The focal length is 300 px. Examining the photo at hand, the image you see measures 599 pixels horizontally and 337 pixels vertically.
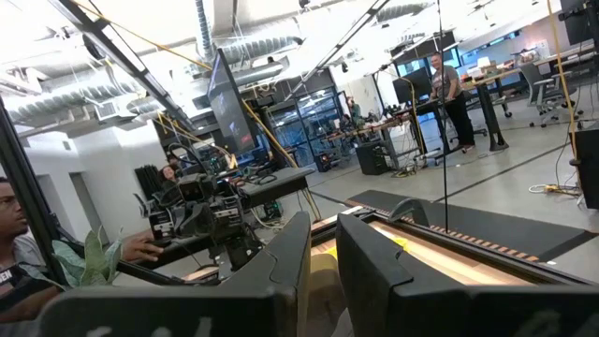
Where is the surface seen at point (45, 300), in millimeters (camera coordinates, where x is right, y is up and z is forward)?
(-507, -261, 603)

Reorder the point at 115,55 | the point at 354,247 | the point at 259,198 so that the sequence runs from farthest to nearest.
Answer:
the point at 115,55 → the point at 259,198 → the point at 354,247

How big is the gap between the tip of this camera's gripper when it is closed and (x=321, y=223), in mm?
802

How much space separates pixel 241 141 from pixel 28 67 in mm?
3931

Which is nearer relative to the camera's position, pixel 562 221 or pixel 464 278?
pixel 464 278

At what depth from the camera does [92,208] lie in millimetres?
4691

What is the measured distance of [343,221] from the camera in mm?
97

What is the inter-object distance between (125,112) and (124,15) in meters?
1.737

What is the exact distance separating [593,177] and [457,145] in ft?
9.361

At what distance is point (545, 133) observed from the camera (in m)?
4.055

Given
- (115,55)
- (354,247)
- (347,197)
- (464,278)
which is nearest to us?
(354,247)

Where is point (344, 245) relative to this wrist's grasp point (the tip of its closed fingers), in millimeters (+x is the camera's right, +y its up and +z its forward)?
(4, -4, -18)

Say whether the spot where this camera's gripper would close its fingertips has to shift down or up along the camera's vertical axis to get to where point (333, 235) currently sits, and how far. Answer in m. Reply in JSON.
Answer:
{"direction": "down", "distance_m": 0.152}

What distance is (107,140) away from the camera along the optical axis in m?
4.800

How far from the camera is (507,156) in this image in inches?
143.77

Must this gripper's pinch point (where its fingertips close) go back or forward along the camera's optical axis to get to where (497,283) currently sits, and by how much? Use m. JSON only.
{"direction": "forward", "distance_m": 0.306}

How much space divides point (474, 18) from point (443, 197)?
3.554 meters

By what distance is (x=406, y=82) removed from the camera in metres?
4.325

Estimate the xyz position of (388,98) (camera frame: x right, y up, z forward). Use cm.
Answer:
(162.6, 127.7, 542.4)

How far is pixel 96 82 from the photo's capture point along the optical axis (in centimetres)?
389.2

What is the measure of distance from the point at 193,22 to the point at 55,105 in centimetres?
209.2

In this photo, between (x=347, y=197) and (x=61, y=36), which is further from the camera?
(x=347, y=197)

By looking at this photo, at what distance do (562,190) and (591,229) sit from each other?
0.670 meters

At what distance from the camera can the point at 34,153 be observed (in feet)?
14.195

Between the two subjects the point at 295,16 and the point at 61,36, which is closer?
the point at 61,36

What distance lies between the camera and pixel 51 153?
4.461m

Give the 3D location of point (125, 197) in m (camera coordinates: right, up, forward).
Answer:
(-2.739, -0.429, 4.801)
